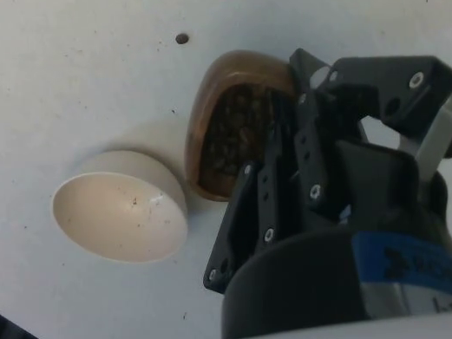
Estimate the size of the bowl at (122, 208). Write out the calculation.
True span ~ 11.5 cm
Edge pixels: (52, 206), (186, 206)
Span in pixels = 186 - 52 = 134 px
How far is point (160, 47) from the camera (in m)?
0.399
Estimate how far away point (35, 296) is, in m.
0.661
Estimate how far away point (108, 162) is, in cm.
43.2
